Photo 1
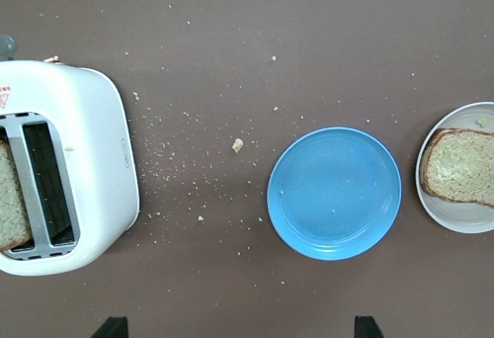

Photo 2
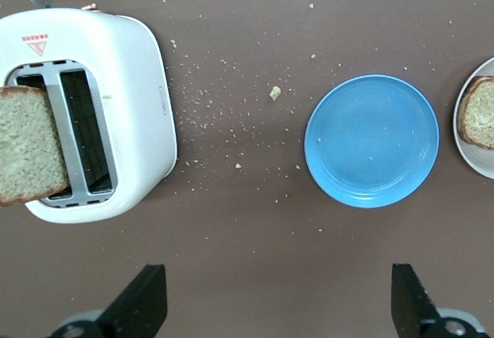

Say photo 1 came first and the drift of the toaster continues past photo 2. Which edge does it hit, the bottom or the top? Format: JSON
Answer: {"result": "the top"}
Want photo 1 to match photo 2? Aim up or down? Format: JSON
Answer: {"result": "down"}
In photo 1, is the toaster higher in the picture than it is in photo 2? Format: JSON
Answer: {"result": "no"}
